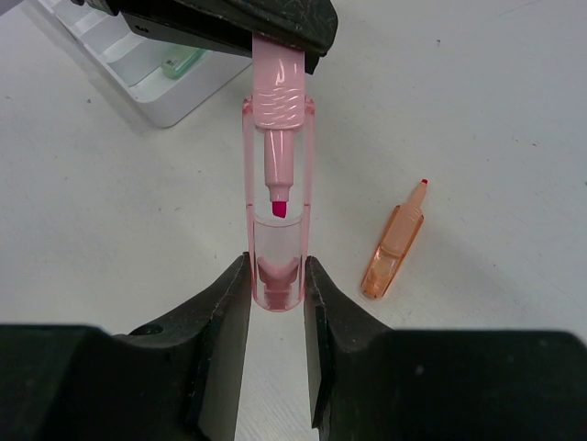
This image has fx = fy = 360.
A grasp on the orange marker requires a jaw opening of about 2.5 cm.
